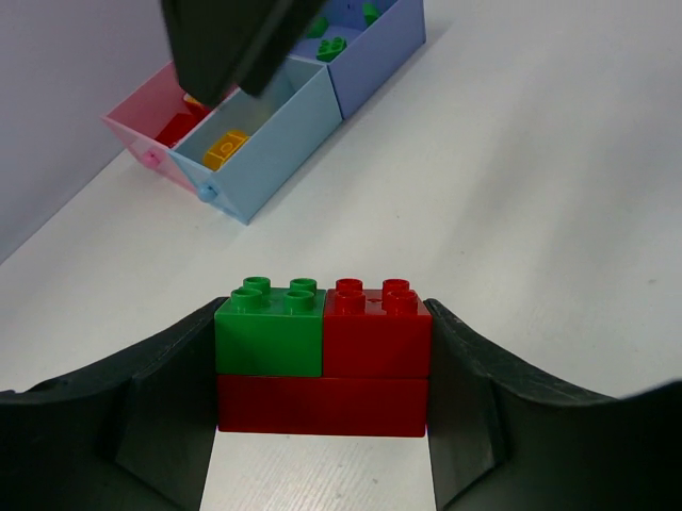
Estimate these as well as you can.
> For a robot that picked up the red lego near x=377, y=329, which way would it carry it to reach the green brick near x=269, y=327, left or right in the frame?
left
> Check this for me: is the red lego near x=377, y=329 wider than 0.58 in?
yes
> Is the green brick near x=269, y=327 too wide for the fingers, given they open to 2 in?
no
